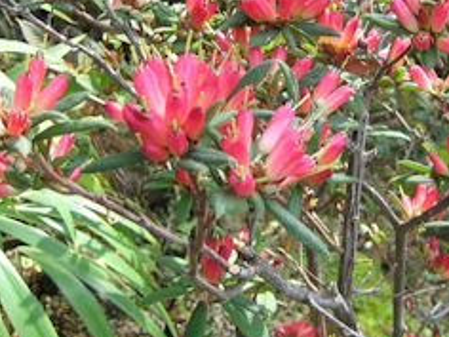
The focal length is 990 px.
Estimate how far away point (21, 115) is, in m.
0.670
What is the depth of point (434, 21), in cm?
78.7
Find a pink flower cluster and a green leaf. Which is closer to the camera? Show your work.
Pink flower cluster: pixel (175, 103), depth ≈ 65.3 cm
Green leaf: pixel (82, 271), depth ≈ 99.6 cm
Comparison: 65.3 < 99.6
Closer to the camera: pink flower cluster
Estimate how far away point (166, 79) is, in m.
0.665
